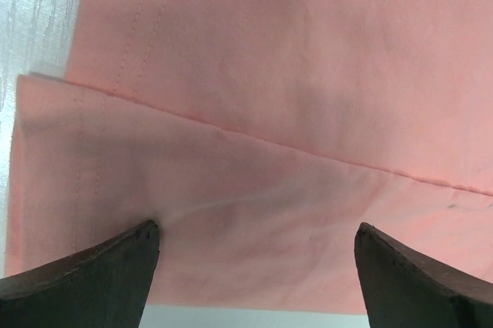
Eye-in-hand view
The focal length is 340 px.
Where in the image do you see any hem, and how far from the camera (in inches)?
column 251, row 304, 7.7 inches
